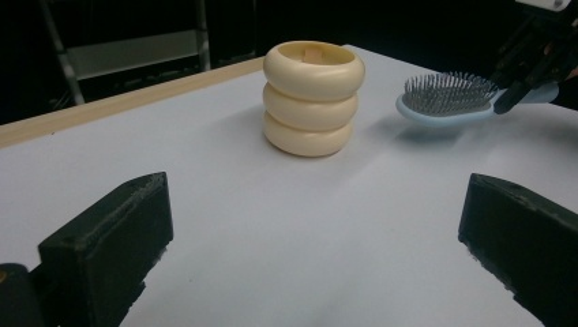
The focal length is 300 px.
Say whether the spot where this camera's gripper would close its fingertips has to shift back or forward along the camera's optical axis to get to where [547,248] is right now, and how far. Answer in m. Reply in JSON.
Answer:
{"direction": "back", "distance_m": 0.047}

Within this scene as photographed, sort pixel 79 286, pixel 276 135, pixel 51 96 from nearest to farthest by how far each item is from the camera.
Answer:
pixel 79 286 < pixel 276 135 < pixel 51 96

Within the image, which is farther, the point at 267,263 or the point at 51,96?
the point at 51,96

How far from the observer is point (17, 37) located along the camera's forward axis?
3.370 ft

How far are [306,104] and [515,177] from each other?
252mm

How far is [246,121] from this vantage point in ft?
1.221

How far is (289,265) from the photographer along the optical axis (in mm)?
216

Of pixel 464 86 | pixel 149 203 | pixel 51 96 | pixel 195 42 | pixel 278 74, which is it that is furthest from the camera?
pixel 195 42

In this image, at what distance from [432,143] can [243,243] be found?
270 mm

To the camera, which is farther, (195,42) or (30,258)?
(195,42)

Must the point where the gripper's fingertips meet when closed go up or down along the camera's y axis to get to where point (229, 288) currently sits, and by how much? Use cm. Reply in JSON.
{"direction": "down", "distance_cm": 7.6}

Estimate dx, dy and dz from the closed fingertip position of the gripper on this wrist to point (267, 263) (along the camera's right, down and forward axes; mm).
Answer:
(-25, 65, 102)

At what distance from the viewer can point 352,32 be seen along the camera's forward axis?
1.416m

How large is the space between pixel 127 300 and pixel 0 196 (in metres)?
0.270

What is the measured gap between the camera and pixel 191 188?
27.0cm

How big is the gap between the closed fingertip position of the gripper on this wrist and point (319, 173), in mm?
190

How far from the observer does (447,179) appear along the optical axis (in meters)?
0.314

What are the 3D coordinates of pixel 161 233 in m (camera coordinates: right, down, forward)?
(-0.035, 0.019, 0.081)

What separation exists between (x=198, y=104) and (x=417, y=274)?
0.326 meters

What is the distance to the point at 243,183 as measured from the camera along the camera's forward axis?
28.2cm

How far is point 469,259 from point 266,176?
0.187m

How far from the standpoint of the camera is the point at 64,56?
129.0 centimetres

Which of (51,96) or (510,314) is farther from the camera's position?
(51,96)

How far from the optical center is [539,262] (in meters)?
0.068

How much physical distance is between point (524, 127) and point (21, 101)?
1.538 meters

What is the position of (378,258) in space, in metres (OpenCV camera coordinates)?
(0.068, 0.073, 0.227)

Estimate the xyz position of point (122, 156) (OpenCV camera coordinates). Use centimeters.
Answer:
(-17.0, -0.8, 29.9)
